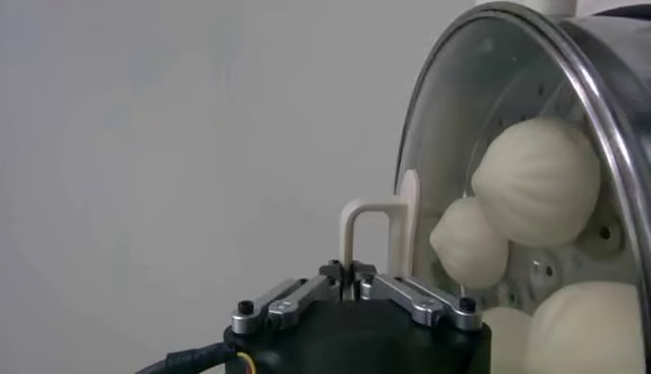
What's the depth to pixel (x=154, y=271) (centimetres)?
I'd estimate 59 cm.
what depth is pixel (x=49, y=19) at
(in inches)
Estimated at 20 in.
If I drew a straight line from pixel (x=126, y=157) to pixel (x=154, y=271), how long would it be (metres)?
That's roughly 0.20 m.
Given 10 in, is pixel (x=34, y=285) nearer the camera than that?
No
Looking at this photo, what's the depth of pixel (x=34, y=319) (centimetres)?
Pixel (x=34, y=319) sits about 60 cm away.
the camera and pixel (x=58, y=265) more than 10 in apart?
Yes
